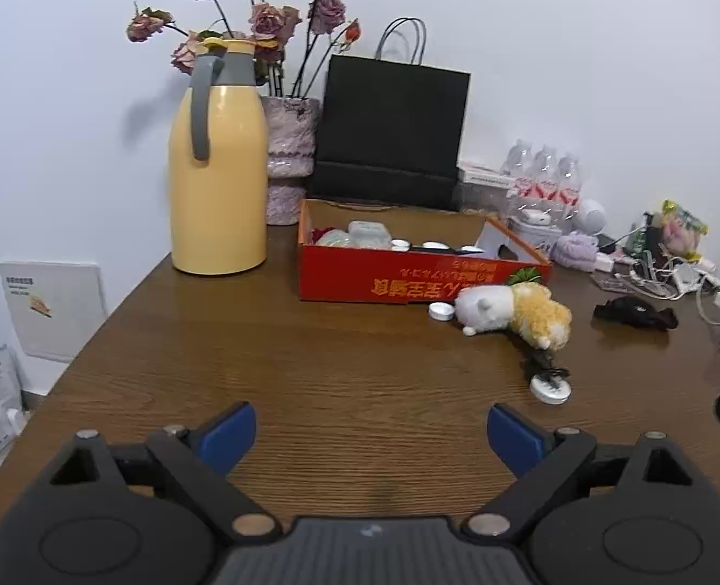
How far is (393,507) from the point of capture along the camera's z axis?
23.0cm

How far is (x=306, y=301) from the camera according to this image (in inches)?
18.47

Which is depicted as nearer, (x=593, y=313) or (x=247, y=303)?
(x=247, y=303)

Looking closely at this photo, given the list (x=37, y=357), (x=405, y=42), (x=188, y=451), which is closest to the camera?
(x=188, y=451)

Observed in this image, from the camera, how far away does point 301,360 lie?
1.200 ft

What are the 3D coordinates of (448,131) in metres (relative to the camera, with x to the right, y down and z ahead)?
(0.153, -0.282, 0.649)

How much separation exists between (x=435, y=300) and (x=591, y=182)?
59.7cm

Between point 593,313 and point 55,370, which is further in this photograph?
point 55,370

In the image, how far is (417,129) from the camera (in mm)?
652

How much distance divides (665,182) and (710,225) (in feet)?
0.828

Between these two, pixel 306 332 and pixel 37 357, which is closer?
pixel 306 332

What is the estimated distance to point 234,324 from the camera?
0.408 meters

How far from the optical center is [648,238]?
79.4 cm

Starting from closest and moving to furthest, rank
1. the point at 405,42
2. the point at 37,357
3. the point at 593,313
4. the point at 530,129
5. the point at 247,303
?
the point at 247,303 < the point at 593,313 < the point at 405,42 < the point at 530,129 < the point at 37,357

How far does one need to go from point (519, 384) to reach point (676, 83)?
36.48 inches

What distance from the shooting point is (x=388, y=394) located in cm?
33.5

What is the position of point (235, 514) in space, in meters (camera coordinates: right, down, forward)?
(-0.023, 0.039, 0.061)

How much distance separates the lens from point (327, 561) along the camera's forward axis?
0.162 feet

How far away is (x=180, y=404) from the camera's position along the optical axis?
29.1cm

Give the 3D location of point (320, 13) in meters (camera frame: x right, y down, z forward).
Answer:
(-0.062, -0.423, 0.498)

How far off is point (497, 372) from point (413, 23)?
666 millimetres

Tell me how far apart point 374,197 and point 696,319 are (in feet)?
2.210

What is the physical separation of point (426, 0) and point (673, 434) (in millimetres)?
817
